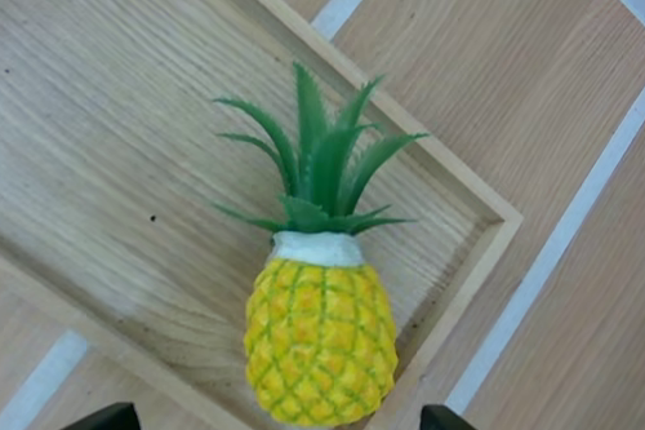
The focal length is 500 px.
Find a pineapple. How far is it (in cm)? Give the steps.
Location: (321, 332)
Opposite edges: (320, 93), (320, 425)
Size in the image = 425 - 93 = 332 px
Physical size ≈ 11.8 cm
Distance = focal length * physical size / size in the image = 500 * 11.8 / 332 = 17.8 cm
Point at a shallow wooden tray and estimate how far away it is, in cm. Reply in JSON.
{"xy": [78, 164], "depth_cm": 20.5}
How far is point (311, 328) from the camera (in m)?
0.173
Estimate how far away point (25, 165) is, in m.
0.200
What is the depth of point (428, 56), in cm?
25.2
